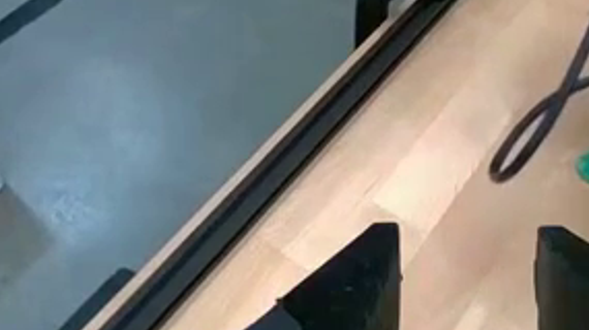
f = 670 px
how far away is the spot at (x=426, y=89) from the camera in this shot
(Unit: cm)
51.1

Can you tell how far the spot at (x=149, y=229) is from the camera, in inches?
56.4

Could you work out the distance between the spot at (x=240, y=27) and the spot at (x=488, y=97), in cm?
131.9

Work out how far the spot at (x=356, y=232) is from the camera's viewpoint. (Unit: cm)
44.6

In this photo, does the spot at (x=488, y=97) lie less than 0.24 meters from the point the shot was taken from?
nope

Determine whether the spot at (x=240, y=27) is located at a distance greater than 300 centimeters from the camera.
nope

